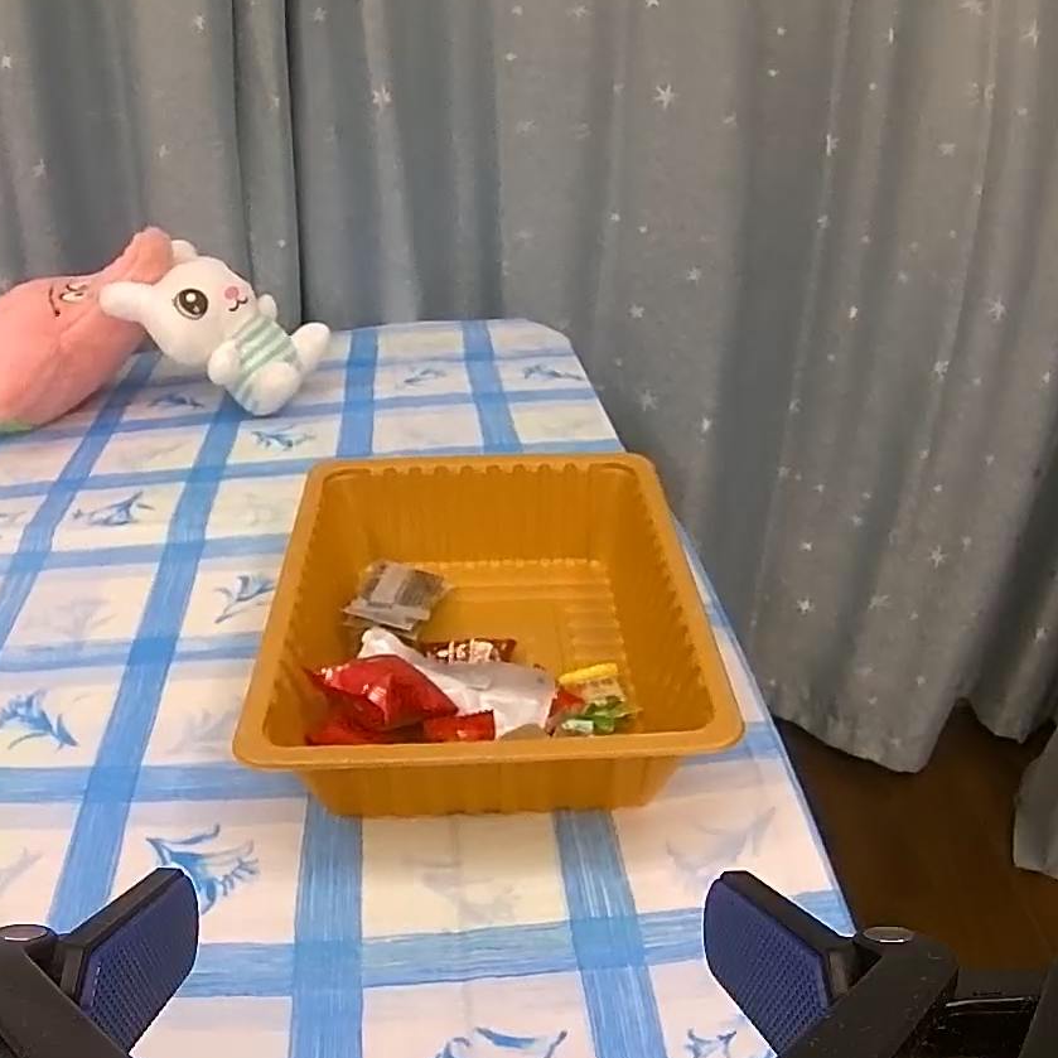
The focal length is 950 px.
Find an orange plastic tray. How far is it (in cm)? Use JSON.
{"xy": [563, 556], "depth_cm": 59.3}
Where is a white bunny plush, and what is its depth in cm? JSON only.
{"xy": [204, 318], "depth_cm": 72.0}
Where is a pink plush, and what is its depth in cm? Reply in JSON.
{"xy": [44, 352], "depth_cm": 73.1}
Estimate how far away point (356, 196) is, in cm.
89.8
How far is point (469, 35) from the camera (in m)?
0.831
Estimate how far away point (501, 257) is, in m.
0.985
